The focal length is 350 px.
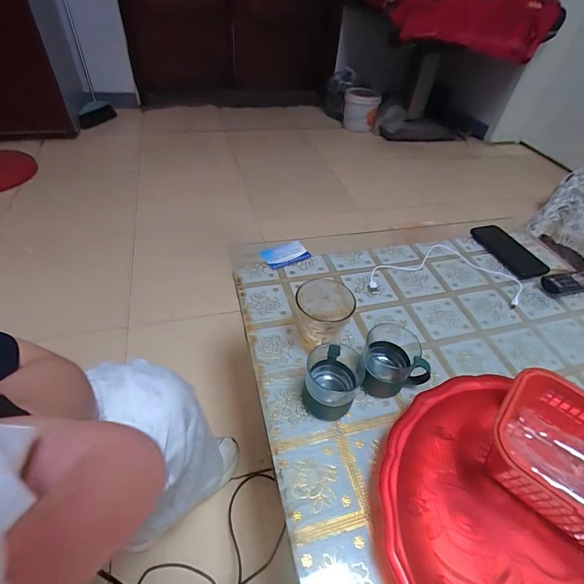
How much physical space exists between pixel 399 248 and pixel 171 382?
53.8 cm

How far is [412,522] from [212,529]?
536mm

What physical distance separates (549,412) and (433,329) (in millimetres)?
198

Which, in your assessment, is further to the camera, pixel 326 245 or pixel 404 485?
pixel 326 245

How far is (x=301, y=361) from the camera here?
534 millimetres

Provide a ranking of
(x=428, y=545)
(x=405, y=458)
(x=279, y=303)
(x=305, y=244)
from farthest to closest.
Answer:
(x=305, y=244) → (x=279, y=303) → (x=405, y=458) → (x=428, y=545)

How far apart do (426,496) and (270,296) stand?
0.374 metres

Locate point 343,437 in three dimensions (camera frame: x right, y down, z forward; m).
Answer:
(0.067, 0.189, 0.452)

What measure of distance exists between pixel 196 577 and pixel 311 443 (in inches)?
19.14

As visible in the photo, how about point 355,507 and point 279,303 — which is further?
point 279,303

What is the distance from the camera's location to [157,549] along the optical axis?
712 millimetres

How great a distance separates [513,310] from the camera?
633 millimetres

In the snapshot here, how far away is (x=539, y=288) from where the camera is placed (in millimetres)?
688

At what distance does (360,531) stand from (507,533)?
0.164 metres

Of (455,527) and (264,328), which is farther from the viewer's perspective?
(264,328)

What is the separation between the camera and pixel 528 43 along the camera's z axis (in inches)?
70.70

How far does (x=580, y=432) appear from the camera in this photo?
0.427 meters

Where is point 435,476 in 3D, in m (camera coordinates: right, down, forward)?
(0.173, 0.222, 0.418)

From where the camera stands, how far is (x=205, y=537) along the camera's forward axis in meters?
0.730

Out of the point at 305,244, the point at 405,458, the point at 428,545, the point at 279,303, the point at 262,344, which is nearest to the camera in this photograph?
the point at 428,545

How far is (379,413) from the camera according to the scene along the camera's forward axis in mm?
481

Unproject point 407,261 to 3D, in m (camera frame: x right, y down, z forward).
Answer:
(0.239, -0.063, 0.720)

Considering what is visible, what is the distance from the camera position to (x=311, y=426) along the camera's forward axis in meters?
0.459
